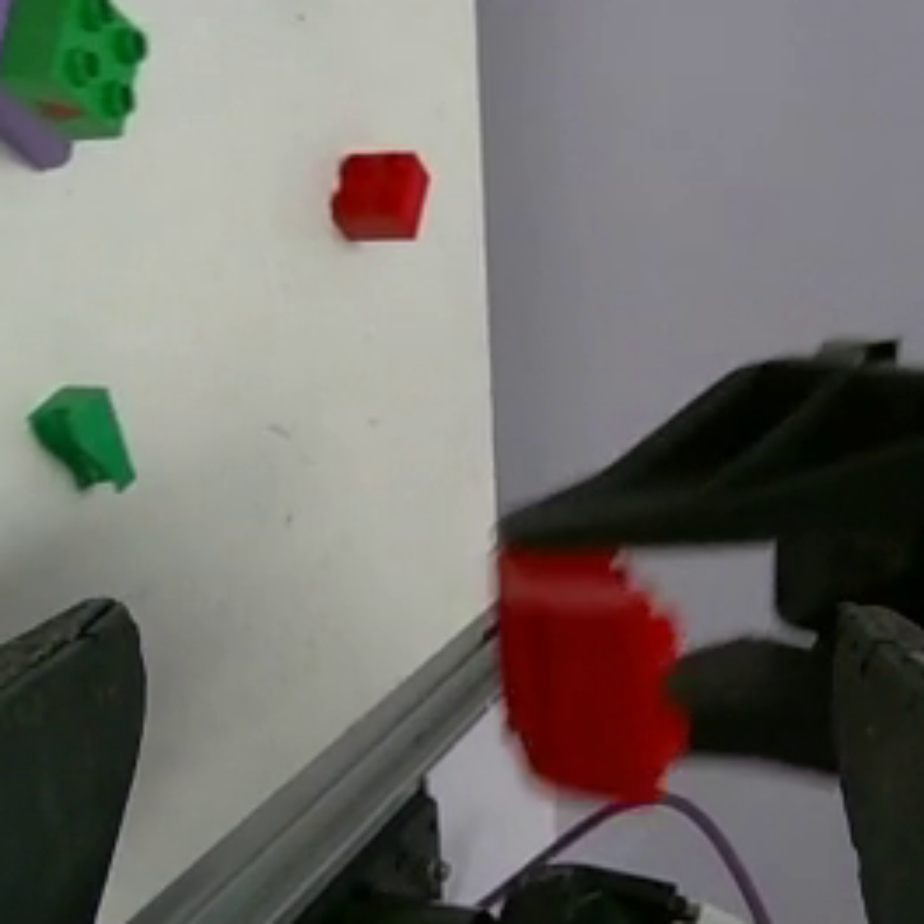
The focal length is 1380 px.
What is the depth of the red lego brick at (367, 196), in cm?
57.6
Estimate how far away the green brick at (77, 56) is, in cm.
35.3
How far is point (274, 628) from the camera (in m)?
0.542
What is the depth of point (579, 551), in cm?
23.7
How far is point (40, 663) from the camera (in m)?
0.121
